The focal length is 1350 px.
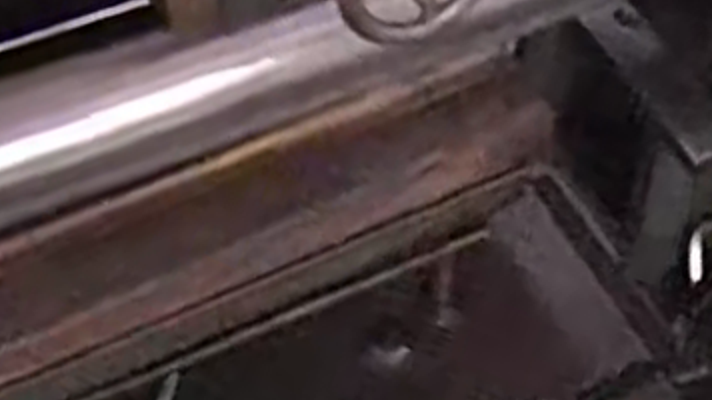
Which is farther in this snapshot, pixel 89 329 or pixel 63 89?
pixel 89 329

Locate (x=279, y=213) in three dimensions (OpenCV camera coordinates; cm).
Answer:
(-5.0, 0.9, 88.8)

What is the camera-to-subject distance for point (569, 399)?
1.02 m

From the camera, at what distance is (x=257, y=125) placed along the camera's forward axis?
33.48 inches

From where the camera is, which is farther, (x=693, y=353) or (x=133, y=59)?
(x=693, y=353)

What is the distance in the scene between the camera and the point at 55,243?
2.670 feet

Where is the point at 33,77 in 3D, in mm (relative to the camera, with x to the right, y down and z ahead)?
(-175, -66, 756)

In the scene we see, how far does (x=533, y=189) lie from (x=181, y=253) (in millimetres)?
298

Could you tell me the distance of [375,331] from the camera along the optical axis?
1.07 m

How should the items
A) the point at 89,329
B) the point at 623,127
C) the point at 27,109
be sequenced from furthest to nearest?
the point at 623,127, the point at 89,329, the point at 27,109

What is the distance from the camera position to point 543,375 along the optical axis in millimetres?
1037

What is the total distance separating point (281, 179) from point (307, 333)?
208 mm

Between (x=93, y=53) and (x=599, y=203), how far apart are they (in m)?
0.41

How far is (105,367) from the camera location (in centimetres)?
87.7

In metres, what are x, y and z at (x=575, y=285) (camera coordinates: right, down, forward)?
(0.168, 0.065, 1.024)

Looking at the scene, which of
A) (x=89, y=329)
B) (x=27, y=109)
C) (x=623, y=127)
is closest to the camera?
(x=27, y=109)

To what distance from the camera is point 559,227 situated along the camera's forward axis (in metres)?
1.02

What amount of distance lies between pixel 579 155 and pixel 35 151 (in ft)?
1.35

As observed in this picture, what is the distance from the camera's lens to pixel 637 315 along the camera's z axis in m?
1.00

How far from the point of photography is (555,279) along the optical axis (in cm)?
102.9

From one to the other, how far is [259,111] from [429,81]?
4.58 inches

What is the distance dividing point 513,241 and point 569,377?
0.11m

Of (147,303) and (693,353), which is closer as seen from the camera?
(147,303)
